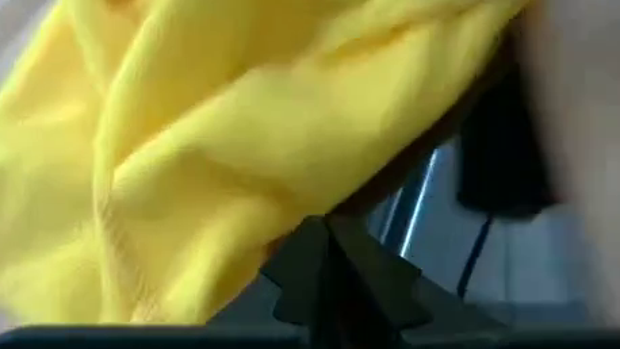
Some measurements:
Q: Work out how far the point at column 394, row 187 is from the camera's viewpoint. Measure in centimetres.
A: 15.6 cm.
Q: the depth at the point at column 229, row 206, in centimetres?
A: The depth is 13.1 cm.
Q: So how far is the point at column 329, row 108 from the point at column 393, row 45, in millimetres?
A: ~32 mm
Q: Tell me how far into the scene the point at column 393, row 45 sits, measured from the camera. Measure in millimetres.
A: Around 145 mm.
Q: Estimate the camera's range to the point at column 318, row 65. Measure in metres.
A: I'd estimate 0.149 m.
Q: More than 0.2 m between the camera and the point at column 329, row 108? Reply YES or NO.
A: NO
